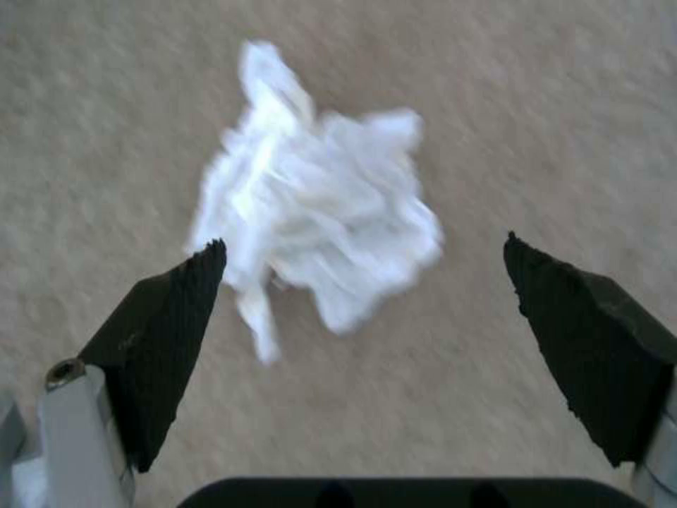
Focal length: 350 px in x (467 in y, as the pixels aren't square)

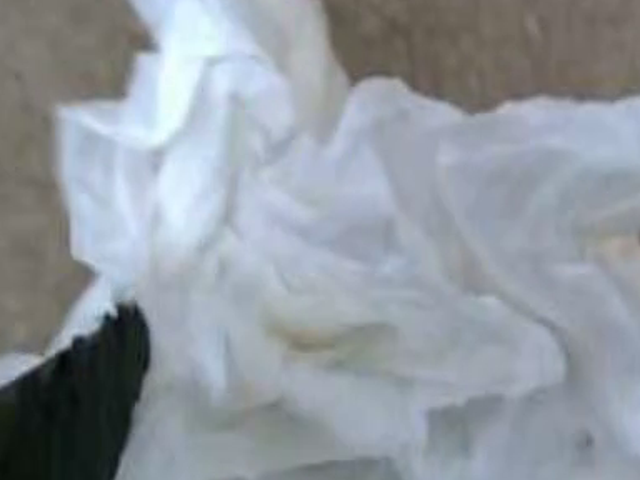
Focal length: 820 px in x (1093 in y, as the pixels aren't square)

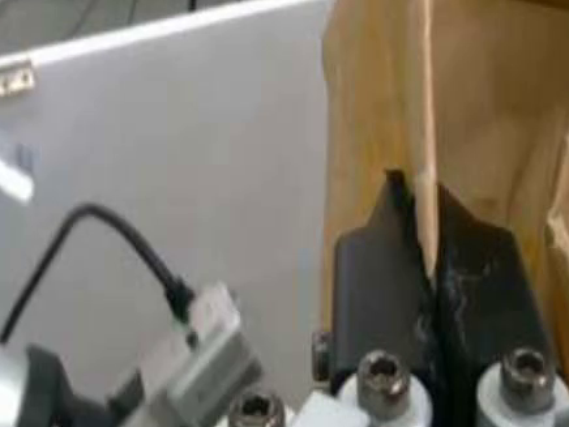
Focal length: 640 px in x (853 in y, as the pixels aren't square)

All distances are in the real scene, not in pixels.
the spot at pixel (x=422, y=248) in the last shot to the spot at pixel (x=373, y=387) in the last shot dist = 3.1 centimeters.
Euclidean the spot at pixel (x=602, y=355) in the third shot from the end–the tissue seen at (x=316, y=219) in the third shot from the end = 10.8 centimeters.
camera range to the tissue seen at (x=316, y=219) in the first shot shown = 15.5 centimeters.
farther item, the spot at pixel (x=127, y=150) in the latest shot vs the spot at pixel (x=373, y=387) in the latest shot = The spot at pixel (x=127, y=150) in the latest shot.
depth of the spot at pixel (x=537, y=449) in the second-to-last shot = 10.7 centimeters.
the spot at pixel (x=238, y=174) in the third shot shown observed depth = 62.4 centimeters.
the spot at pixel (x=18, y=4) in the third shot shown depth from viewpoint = 223.5 centimeters.
